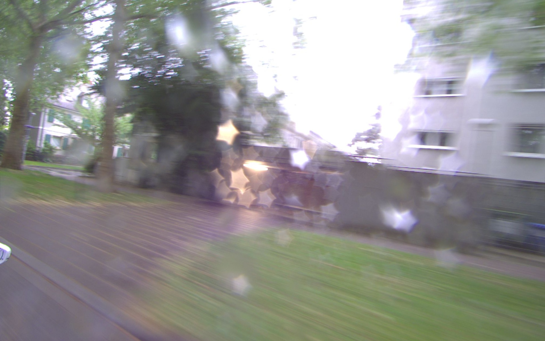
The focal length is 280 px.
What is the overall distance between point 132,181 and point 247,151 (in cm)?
813

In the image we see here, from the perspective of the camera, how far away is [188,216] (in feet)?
28.4

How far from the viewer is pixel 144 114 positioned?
53.9 ft

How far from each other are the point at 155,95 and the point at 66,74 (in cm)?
952

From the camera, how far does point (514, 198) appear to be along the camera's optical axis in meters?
10.9

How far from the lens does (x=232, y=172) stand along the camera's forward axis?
14048 millimetres

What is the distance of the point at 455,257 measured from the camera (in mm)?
7258

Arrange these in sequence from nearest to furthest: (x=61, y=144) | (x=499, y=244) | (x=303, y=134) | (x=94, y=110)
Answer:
(x=499, y=244), (x=303, y=134), (x=94, y=110), (x=61, y=144)

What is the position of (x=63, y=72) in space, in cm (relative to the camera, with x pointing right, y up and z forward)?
(-1354, 657, 1807)

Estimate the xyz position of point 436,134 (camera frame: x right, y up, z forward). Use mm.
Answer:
(10170, 2632, 17481)

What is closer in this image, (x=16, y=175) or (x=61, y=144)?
(x=16, y=175)

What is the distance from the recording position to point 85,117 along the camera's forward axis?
1484 inches

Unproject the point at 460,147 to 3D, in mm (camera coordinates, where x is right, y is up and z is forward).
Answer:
(9653, 1498, 14470)

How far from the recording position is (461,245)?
848cm

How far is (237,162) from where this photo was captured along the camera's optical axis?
14329 millimetres

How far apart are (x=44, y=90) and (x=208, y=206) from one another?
26673 millimetres

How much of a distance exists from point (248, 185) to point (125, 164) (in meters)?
7.84

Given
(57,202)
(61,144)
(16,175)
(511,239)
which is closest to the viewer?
(57,202)

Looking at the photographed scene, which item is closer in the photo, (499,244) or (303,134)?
(499,244)

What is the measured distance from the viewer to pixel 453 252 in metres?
8.15

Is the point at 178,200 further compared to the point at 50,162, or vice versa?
the point at 50,162

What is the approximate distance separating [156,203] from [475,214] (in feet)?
37.1

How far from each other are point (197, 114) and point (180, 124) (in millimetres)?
3304
